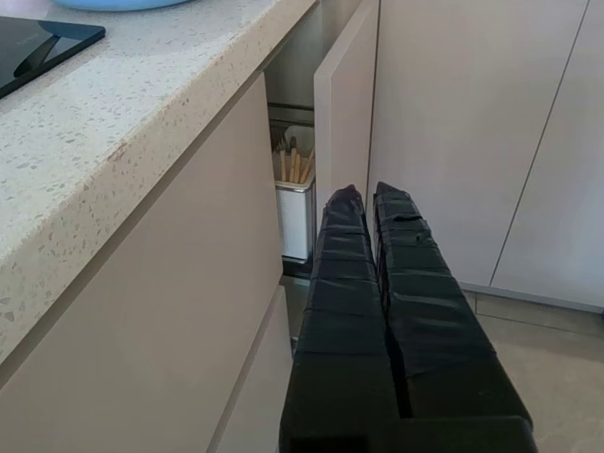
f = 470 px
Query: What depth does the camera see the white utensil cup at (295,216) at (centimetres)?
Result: 66.2 centimetres.
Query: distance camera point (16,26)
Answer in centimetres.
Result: 36.1 centimetres.
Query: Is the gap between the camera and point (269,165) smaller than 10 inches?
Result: No.
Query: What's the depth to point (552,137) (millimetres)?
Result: 815 millimetres.
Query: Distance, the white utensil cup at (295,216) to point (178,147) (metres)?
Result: 0.362 metres.
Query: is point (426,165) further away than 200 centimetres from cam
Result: No.
